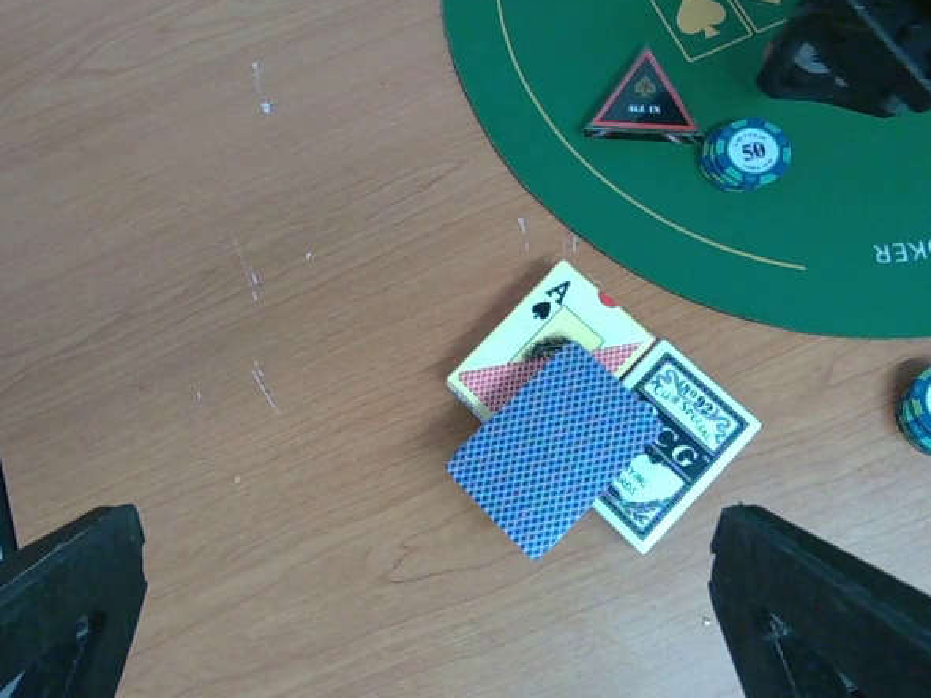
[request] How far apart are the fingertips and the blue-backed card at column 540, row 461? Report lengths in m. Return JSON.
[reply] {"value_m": 0.214}
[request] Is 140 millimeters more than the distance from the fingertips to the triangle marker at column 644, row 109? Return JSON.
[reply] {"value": false}
